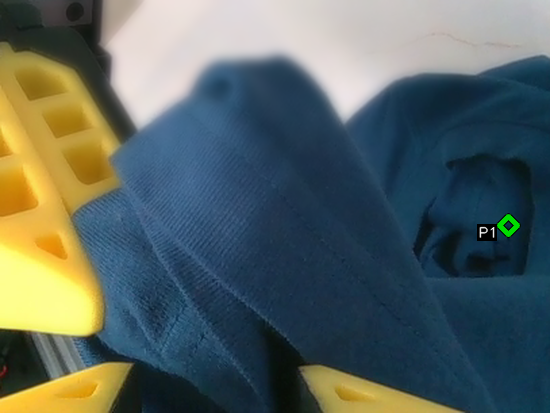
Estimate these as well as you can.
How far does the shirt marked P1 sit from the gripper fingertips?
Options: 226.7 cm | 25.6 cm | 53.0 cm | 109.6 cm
25.6 cm
